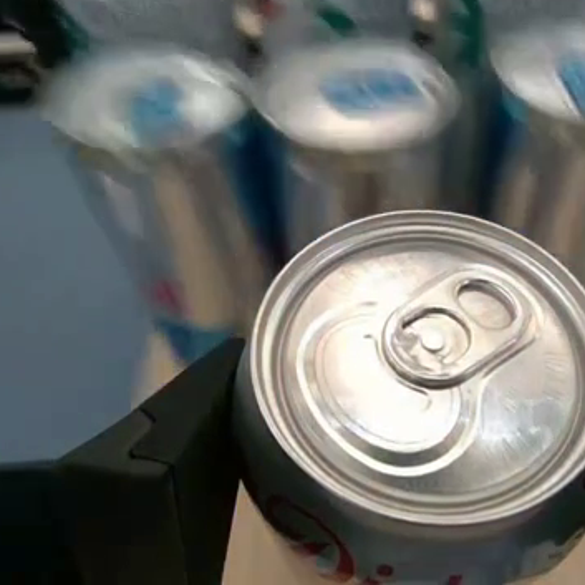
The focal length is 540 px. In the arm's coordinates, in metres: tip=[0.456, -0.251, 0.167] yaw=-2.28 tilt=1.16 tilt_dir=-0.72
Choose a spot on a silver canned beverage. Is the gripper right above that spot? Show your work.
Silver canned beverage: pixel (430, 378)
Spot straight below the gripper: (423, 379)
Gap right in the image ~ -0.002 m
Gap up in the image ~ -0.016 m
Image right, in the arm's axes = (cos(yaw), sin(yaw)) = (cos(-2.28), sin(-2.28)) = (-0.651, -0.759)
Image up, in the arm's axes = (-sin(yaw), cos(yaw)) = (0.759, -0.651)
Move = gap right * image right + gap up * image up = -0.002 * (-0.651, -0.759) + (-0.016) * (0.759, -0.651) = (-0.011, 0.012) m
Goal = tip + move = (0.456, -0.251) + (-0.011, 0.012) = (0.445, -0.239) m
Distance to move = sqrt((-0.011)**2 + 0.012**2) = 0.016 m
Lined up (within 0.02 m)? 0.016 < 0.02, so yes
